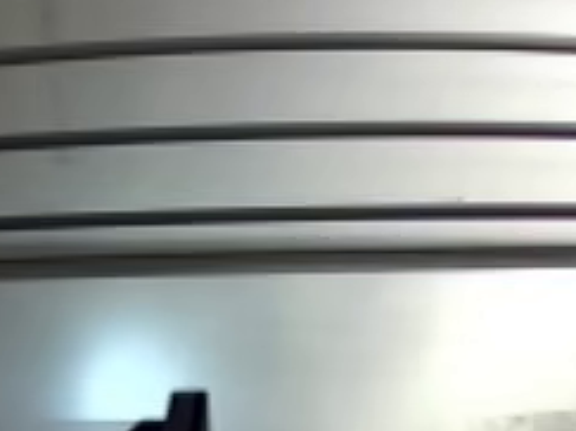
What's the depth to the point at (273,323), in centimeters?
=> 53.4
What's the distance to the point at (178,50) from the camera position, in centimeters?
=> 47.7
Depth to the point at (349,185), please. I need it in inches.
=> 20.0
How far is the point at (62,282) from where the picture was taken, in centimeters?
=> 52.0
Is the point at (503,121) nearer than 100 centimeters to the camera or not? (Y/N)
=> Y.
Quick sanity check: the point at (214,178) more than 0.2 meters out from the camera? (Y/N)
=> Y.
